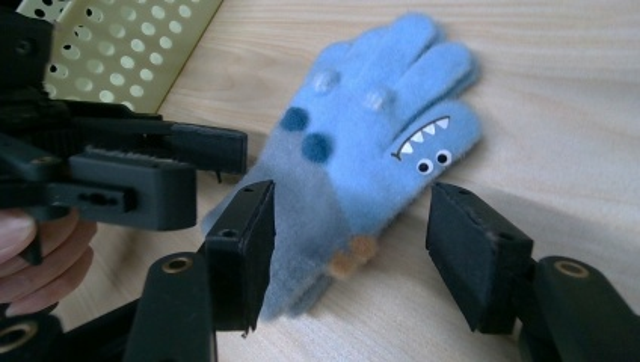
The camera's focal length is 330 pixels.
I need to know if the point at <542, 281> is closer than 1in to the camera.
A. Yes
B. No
B. No
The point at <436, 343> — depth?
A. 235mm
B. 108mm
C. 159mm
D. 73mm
B. 108mm
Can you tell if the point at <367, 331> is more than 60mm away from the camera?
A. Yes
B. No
A. Yes
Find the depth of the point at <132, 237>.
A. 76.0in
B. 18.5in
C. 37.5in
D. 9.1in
D. 9.1in
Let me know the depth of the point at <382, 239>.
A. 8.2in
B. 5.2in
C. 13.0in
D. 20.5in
B. 5.2in
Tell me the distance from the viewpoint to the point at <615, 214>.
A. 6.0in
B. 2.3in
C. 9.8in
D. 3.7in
D. 3.7in
